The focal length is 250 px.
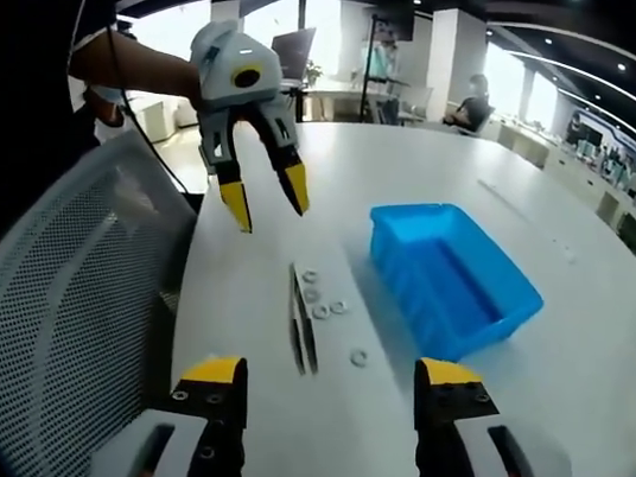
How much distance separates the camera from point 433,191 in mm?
414

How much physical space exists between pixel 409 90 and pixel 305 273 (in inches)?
142.19

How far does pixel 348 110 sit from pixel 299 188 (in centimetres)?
259.1

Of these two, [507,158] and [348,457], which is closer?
[348,457]

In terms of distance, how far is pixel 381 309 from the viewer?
218 mm

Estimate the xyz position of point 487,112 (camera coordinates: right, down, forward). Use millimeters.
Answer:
(1584, -1241, 1776)

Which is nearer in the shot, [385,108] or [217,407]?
[217,407]

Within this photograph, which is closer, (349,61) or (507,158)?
(507,158)

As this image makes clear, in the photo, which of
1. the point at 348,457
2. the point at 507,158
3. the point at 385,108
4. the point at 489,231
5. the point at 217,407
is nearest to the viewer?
the point at 217,407

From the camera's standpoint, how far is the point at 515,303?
18.3cm

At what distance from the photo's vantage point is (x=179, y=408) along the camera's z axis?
6.0 cm

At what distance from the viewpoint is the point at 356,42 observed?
291.4 cm

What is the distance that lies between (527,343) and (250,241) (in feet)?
1.084

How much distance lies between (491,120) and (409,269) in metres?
3.280

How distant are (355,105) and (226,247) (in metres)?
2.519

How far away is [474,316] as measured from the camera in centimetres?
20.4

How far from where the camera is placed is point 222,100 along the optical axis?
0.634 ft

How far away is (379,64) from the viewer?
163.2cm

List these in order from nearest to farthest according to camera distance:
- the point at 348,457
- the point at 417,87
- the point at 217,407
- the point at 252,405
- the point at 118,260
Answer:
1. the point at 217,407
2. the point at 348,457
3. the point at 252,405
4. the point at 118,260
5. the point at 417,87

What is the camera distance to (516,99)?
2.789 m

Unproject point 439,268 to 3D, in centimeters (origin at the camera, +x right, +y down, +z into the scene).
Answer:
(13.6, 3.3, 25.7)

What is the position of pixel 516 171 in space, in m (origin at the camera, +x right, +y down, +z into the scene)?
(0.641, -0.229, 0.609)

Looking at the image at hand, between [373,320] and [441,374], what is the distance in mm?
128
